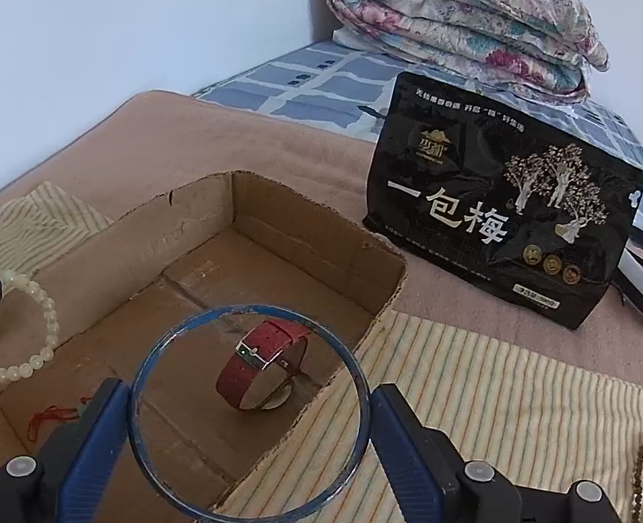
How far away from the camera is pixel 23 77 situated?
360 millimetres

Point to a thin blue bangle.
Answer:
[147,371]

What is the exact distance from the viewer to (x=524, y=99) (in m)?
0.92

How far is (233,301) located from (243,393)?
102mm

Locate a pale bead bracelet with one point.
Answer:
[14,327]

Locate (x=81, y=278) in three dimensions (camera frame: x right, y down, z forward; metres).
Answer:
(-0.158, 0.011, 0.242)

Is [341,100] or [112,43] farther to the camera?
[341,100]

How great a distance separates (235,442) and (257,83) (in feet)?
2.21

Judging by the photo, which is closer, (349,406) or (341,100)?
(349,406)

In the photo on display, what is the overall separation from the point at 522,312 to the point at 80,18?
602mm

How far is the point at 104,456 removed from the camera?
76 mm

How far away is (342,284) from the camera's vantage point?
31.4 cm

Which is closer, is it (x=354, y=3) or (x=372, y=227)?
(x=372, y=227)

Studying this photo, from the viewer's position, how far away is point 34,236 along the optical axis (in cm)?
31.8

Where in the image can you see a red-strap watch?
(262,367)

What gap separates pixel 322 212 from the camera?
29.8cm

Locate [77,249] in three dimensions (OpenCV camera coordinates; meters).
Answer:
(-0.157, -0.009, 0.234)

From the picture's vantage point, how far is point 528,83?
2.969ft

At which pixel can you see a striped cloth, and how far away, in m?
[477, 414], 0.257 m

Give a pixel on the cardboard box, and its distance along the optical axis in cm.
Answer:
(107, 239), 25.3 cm

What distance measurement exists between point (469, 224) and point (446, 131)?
8.0 cm

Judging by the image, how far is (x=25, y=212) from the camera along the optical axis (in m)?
0.34
